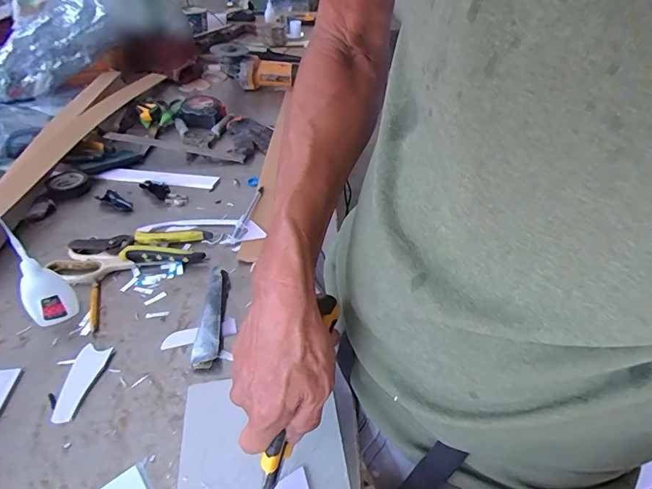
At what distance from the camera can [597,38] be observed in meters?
0.13

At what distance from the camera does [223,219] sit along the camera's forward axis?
2.112ft

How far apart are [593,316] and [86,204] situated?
71.0 centimetres

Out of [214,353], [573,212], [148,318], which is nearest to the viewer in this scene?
[573,212]

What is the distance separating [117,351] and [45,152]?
0.41 m

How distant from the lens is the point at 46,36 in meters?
0.94

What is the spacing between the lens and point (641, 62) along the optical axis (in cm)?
12.5

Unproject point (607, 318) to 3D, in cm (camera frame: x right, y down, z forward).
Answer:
(12.3, 3.2, 17.6)

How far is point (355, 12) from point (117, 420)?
0.41 m

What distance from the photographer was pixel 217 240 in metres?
0.60

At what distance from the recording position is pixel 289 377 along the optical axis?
0.29 m

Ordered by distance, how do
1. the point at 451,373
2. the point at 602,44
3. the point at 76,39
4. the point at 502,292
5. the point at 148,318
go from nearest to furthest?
the point at 602,44
the point at 502,292
the point at 451,373
the point at 148,318
the point at 76,39

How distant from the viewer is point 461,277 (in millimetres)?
230

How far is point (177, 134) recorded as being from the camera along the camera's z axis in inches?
33.86

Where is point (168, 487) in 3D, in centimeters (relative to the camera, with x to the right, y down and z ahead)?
(-12.8, 19.9, 35.6)

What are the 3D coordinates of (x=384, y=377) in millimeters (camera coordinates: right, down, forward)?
(42, 95, 299)

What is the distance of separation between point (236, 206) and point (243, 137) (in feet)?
0.74

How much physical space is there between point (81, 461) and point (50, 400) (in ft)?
0.26

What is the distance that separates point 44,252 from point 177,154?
0.972 feet

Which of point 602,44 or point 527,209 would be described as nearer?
point 602,44

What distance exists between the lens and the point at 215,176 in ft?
2.41

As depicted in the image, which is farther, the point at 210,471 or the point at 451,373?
the point at 210,471
